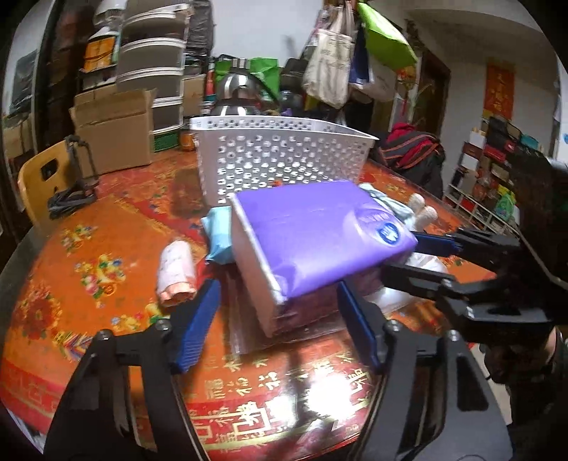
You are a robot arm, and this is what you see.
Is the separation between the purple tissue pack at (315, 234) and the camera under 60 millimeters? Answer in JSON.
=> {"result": false}
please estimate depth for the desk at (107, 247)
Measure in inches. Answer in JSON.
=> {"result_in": 8.5}
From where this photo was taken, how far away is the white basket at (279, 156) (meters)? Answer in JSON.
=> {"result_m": 0.284}
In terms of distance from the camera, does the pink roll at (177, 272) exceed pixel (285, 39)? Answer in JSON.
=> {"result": false}
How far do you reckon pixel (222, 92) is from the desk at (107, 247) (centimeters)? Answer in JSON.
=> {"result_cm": 47.5}
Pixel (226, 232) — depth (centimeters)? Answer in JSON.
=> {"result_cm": 21.8}
